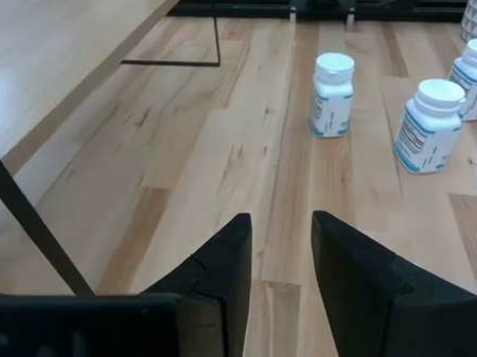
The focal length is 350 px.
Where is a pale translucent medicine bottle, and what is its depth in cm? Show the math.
Location: (432, 122)
Edges: (416, 172), (443, 80)
Size in pixels = √((443 - 416)² + (172 - 80)²) = 96 px
Real size ≈ 9.1 cm
Depth = focal length · real size / size in pixels = 350 · 9.1 / 96 = 33.2 cm
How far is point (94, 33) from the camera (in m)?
0.274
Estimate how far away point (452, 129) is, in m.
0.313
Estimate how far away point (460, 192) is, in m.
0.332
